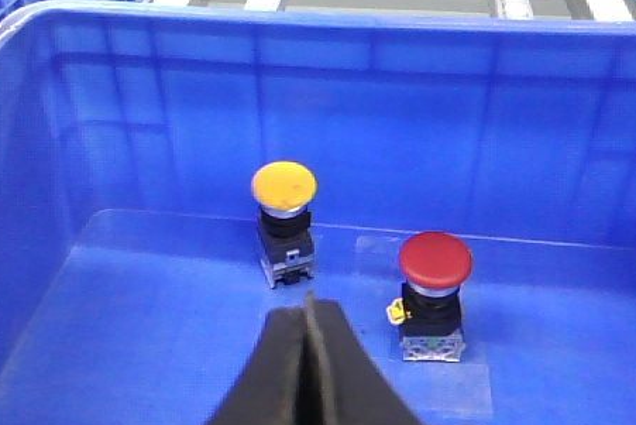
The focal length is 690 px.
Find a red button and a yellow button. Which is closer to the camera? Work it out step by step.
Red button: at (435, 260), depth ≈ 36.7 cm
Yellow button: at (285, 184), depth ≈ 41.4 cm
Depths: 36.7 < 41.4
Closer to the camera: red button
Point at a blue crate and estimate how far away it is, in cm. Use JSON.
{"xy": [59, 300], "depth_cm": 44.8}
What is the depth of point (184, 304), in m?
0.45
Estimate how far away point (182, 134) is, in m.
0.46
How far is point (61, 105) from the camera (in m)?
0.45
